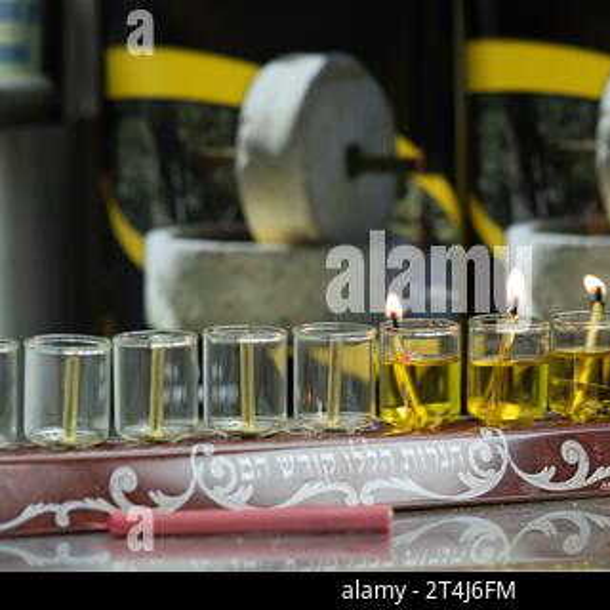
Query: distance from camera to the empty glass oil cup at (67, 391)? Tell me briefly.
Result: 0.800 m from the camera.
Query: For this image, determine the depth of the glass rim at (69, 344). Tell me briefly.
Result: The depth is 0.807 m.
Query: Could you estimate how far the glass oil cup at (420, 374) is from the camera? Tell me briefly.
Result: 0.816 m.
Query: For this image, determine the depth of the red plastic stick at (260, 521). Tell me briefly.
Result: Estimated at 0.785 m.
Query: Where along the depth axis is pixel (357, 275), counting from the camera? Tell me briefly.
Result: It's 0.917 m away.
Query: Tell me the distance from the viewpoint to pixel (300, 4). Tell me briefly.
Result: Somewhere near 0.917 m.
Query: Estimate, in the real 3D scene, the distance from the glass oil cup at (420, 374) to the red plastic stick at (260, 521). Tell me briefly.
Result: Looks like 0.066 m.
